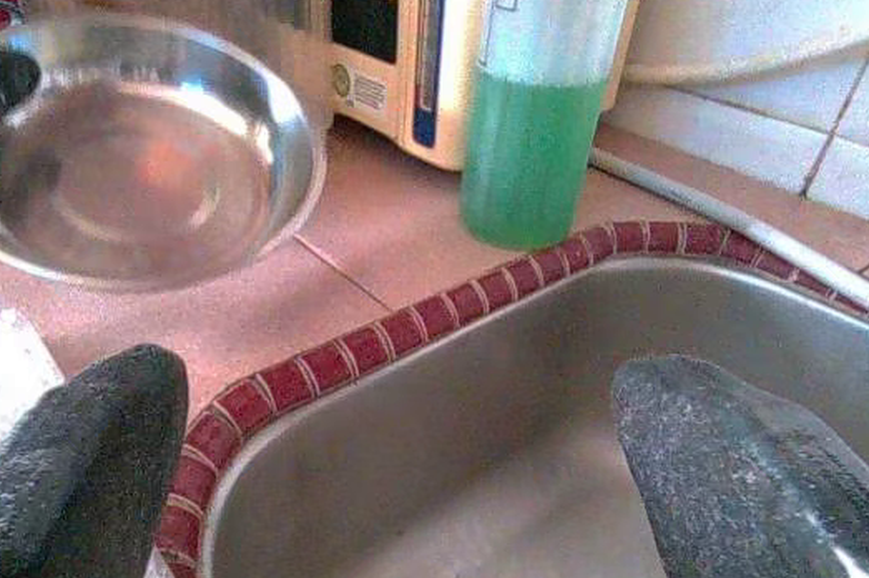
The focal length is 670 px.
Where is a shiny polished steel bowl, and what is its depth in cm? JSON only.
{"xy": [160, 156], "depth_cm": 30.6}
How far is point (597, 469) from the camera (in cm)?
41.0
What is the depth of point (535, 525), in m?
0.391
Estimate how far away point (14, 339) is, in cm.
26.2
